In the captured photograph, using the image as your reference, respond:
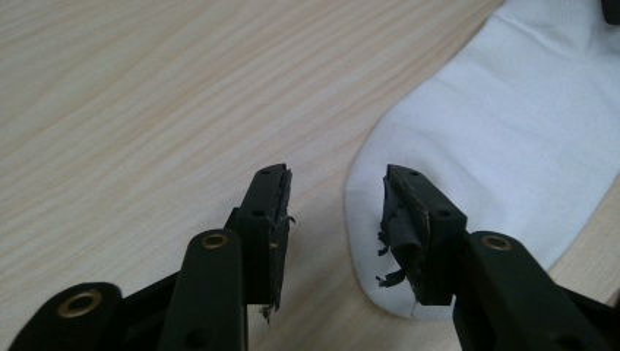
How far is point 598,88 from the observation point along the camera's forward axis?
147 mm

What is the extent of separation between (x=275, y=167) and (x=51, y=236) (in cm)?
8.9

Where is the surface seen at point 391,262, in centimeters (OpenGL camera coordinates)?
(2.8, -3.0, -11.0)

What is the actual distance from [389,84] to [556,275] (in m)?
0.099

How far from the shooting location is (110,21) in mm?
163

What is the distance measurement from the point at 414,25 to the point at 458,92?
4.6 centimetres

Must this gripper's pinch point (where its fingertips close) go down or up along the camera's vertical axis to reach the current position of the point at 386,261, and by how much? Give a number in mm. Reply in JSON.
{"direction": "down", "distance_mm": 23}

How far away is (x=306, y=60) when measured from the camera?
0.153 meters

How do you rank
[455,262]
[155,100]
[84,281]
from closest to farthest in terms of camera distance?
[455,262]
[84,281]
[155,100]

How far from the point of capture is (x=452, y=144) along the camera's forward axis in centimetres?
13.4

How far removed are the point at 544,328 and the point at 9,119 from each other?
0.194 m

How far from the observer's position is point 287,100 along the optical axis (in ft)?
0.468

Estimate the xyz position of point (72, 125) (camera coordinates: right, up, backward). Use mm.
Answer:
(-103, 22, -136)

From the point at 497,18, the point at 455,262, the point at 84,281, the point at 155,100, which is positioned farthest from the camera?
the point at 497,18

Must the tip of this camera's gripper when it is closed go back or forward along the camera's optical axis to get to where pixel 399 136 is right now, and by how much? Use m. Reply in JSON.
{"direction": "forward", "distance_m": 0.021}

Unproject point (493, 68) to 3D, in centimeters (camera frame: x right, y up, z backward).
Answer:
(8.8, 5.2, -15.2)

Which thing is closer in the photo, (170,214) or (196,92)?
(170,214)

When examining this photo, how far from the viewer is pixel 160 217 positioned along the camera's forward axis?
4.70 inches

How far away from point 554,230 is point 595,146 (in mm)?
47

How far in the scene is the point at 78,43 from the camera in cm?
15.6

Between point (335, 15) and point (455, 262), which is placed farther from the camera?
point (335, 15)

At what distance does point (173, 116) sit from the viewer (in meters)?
0.138

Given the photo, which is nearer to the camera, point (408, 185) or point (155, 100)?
point (408, 185)

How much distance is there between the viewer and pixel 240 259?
66mm

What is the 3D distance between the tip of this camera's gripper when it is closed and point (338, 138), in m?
0.031

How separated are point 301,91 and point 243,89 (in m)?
0.027

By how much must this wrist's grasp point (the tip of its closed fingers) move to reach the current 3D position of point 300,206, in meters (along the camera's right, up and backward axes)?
(-0.013, -0.004, -0.008)
